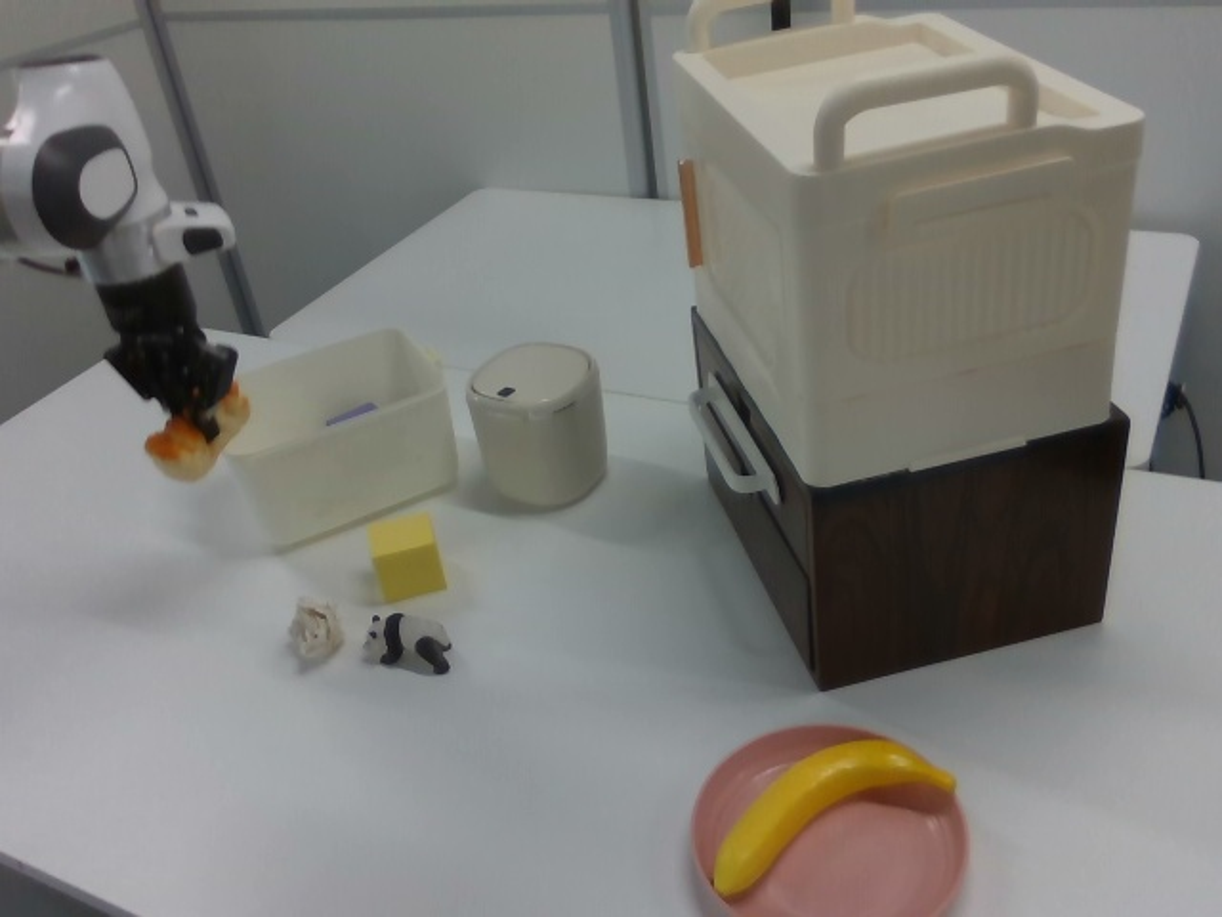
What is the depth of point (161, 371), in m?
1.065
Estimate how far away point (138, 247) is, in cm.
96.8
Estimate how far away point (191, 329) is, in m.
1.035
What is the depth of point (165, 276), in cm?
101.0
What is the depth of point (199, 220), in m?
0.995
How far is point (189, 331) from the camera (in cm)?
103.3
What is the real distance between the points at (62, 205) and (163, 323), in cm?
17.5
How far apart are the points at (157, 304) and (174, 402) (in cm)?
12.2
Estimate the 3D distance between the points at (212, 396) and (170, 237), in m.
0.151
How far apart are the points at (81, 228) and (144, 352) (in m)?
0.194
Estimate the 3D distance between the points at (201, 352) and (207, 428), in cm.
8.6
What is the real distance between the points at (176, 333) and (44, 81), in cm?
23.5
